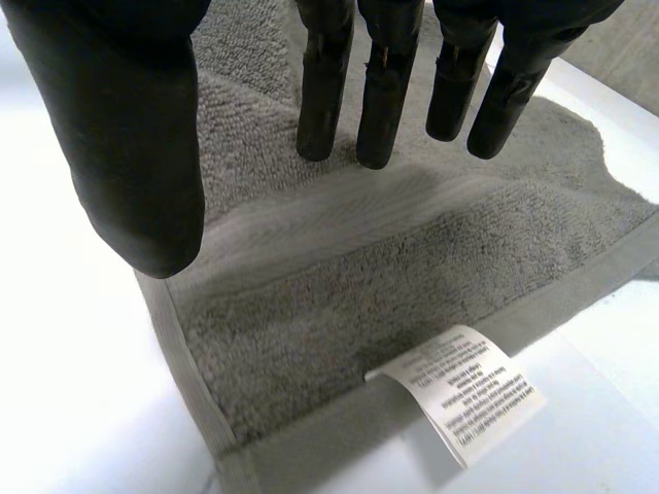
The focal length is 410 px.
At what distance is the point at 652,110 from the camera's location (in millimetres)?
570

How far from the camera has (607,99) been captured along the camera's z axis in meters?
0.563

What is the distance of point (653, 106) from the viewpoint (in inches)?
22.41

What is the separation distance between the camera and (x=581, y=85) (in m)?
0.573
